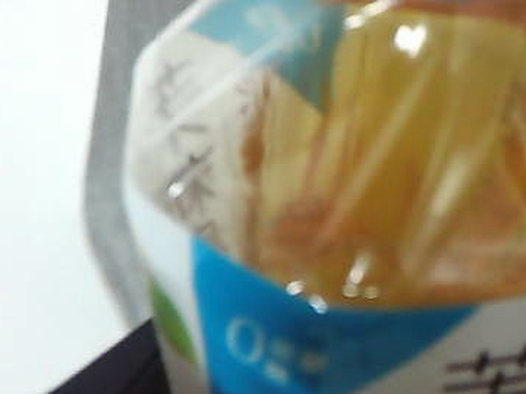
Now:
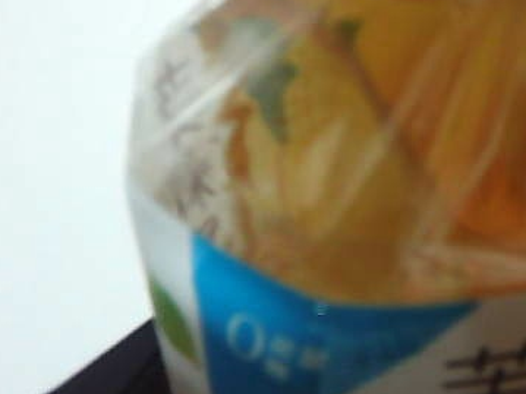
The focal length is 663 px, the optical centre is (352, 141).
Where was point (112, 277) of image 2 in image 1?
out of view
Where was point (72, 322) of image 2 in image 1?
out of view
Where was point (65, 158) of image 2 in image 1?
out of view
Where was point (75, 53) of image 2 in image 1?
out of view
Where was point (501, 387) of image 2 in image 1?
on the gripper
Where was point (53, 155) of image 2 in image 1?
out of view
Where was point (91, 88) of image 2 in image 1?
out of view
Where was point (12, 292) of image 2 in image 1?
out of view
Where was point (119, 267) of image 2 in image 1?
out of view
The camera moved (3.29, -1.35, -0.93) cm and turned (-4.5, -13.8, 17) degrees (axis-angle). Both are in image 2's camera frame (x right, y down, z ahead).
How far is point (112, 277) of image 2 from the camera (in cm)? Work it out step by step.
Same point in image 1: out of view, so can't triangulate
Depth ≈ 75.4 cm
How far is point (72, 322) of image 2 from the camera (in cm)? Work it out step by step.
Same point in image 1: out of view, so can't triangulate
Depth ≈ 75.4 cm
